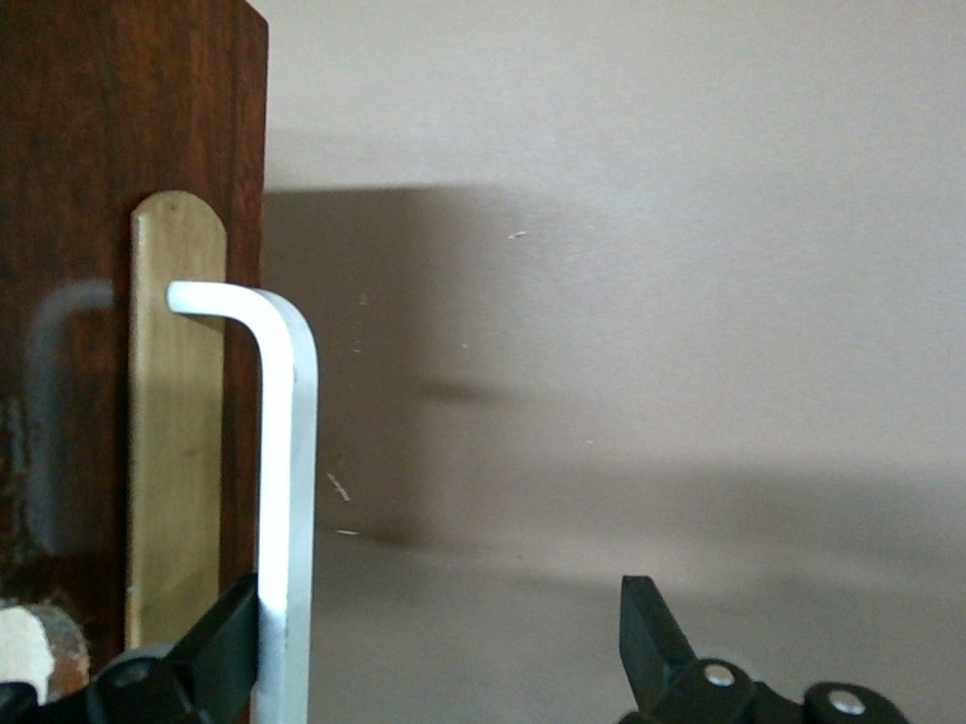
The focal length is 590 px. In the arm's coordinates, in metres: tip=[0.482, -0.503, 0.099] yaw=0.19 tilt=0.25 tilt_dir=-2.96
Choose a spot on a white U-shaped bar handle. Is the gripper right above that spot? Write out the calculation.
White U-shaped bar handle: at (279, 328)
Where the gripper would land: (524, 484)
Error right in the picture ≈ -0.027 m
Error up in the picture ≈ 0.075 m
Picture right, in the arm's axes = (cos(yaw), sin(yaw)) = (cos(0.19), sin(0.19)) = (0.982, 0.189)
Picture up, in the arm's axes = (-sin(yaw), cos(yaw)) = (-0.189, 0.982)
Move = error right × picture right + error up × picture up = -0.027 × (0.982, 0.189) + 0.075 × (-0.189, 0.982) = (-0.041, 0.069) m
New position = tip + move = (0.482, -0.503) + (-0.041, 0.069) = (0.441, -0.434) m
Length of the move = √((-0.041)² + 0.069²) = 0.080 m
Lined up (within 0.02 m)? 0.080 ≥ 0.02, so no
